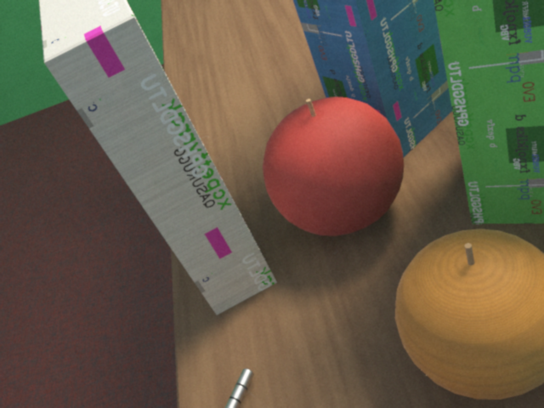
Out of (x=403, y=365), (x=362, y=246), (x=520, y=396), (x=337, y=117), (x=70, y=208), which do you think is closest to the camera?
(x=520, y=396)

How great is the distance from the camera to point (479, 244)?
23.0cm

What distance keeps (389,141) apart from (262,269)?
101 mm

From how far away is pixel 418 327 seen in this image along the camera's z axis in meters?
0.227

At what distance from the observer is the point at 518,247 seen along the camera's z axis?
0.227 metres

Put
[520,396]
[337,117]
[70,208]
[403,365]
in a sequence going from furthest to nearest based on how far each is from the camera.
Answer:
[70,208], [337,117], [403,365], [520,396]

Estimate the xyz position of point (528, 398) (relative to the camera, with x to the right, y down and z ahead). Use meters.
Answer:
(0.108, 0.082, 0.244)

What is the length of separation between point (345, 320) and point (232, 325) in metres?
0.066

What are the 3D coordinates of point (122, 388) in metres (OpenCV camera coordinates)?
(-0.348, 0.431, 1.349)

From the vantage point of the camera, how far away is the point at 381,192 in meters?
0.309

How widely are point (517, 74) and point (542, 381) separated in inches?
4.97

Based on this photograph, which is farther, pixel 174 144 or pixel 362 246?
pixel 362 246

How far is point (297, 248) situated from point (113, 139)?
5.58 inches

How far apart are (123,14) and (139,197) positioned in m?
0.085

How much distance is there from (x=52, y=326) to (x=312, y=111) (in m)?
1.474

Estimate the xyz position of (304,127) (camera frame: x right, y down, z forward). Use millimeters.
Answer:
(18, -41, 310)

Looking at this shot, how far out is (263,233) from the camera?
0.374m

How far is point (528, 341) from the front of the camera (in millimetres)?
209

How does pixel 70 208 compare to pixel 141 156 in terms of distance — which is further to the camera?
pixel 70 208

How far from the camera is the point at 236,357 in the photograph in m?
0.311

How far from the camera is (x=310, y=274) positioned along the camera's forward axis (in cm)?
33.5

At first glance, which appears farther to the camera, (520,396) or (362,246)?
(362,246)

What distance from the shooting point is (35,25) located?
244.3cm
